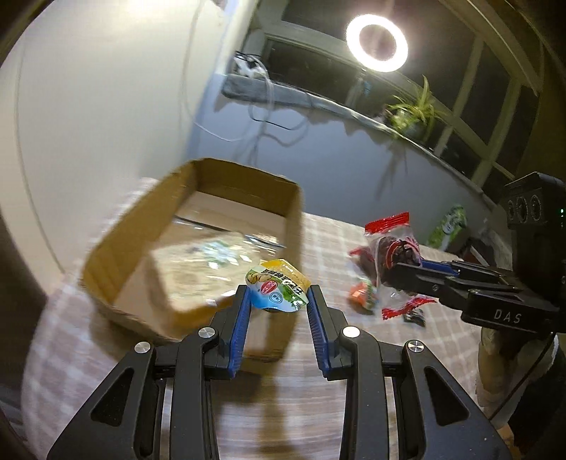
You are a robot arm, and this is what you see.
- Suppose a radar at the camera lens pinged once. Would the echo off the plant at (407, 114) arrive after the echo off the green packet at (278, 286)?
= yes
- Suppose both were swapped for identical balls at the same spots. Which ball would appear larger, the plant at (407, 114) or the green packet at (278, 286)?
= the green packet
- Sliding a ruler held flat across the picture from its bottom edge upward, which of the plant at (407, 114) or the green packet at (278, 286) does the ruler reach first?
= the green packet
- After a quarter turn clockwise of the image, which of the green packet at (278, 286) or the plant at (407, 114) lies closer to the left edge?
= the green packet
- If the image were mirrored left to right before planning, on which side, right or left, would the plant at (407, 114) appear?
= left
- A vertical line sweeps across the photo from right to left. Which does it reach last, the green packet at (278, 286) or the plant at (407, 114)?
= the green packet
